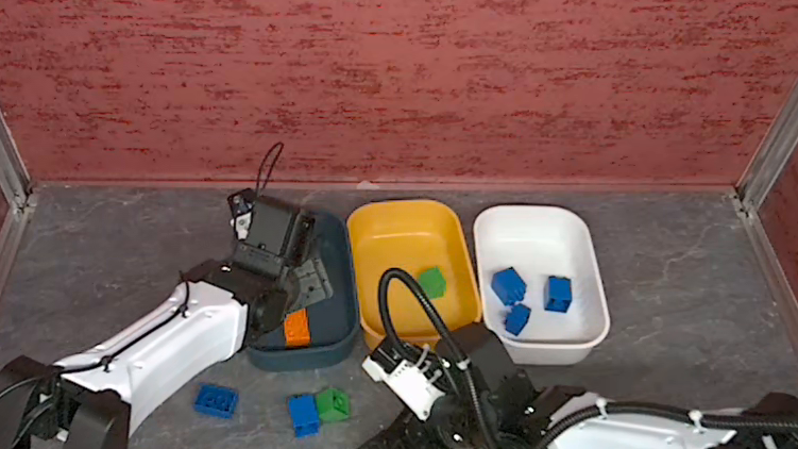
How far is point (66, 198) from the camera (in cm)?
123.5
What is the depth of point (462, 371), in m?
0.731
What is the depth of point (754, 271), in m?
1.139
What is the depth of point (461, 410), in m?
0.798
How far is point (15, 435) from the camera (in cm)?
50.1
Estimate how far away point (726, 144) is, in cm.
120.5
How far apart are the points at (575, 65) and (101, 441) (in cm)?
85.8
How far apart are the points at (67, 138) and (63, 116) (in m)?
0.043
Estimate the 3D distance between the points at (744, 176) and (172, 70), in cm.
91.5
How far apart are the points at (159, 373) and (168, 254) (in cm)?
61.4
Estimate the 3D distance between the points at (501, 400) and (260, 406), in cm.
36.5
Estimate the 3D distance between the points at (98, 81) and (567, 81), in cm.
68.0
